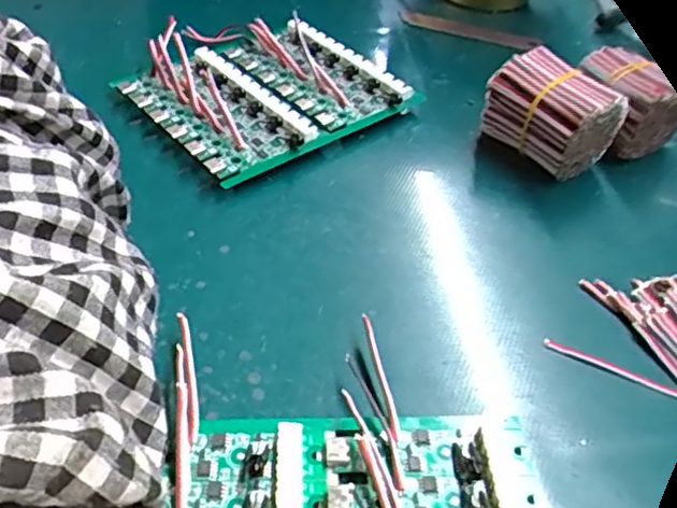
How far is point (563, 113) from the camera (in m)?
0.290
